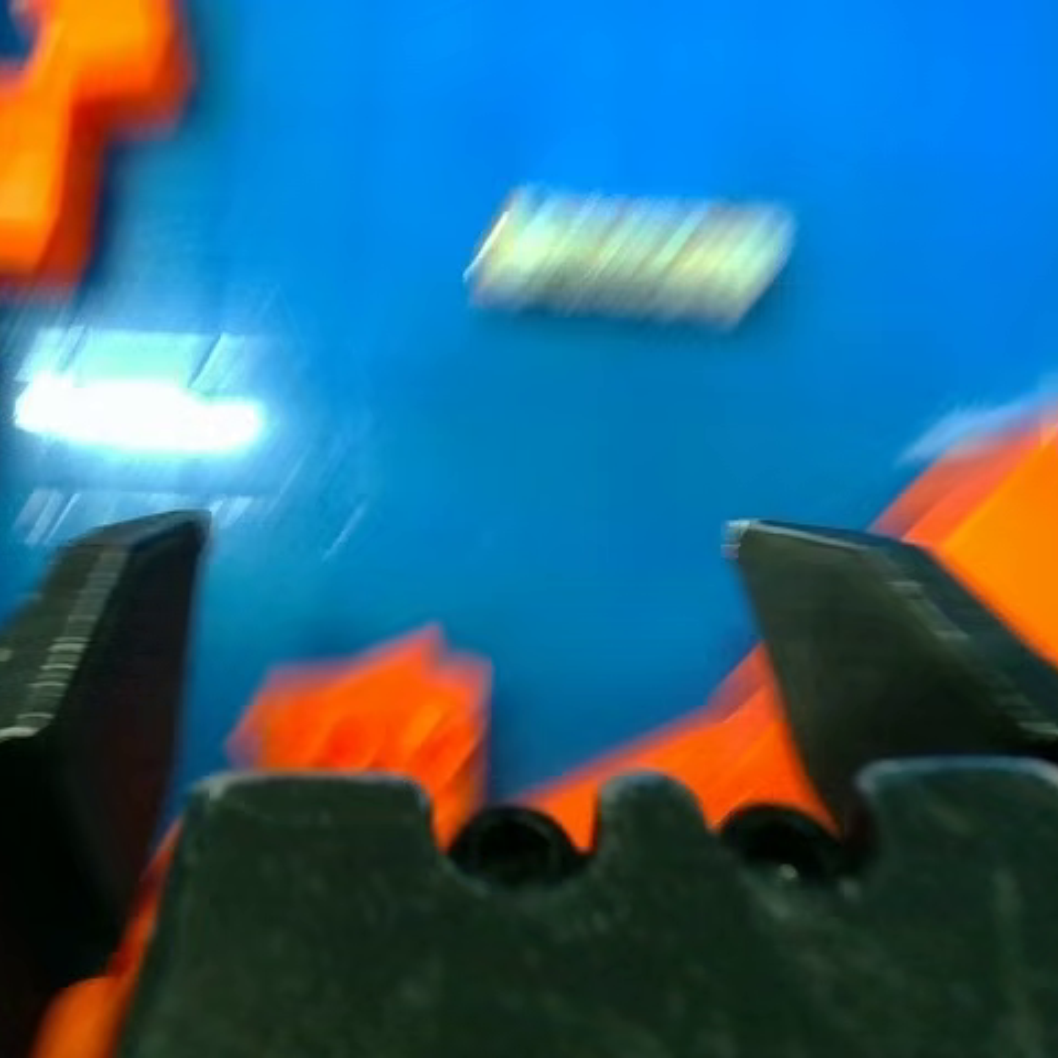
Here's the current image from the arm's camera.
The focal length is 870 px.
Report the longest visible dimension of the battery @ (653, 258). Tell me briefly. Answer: 53 mm or so.
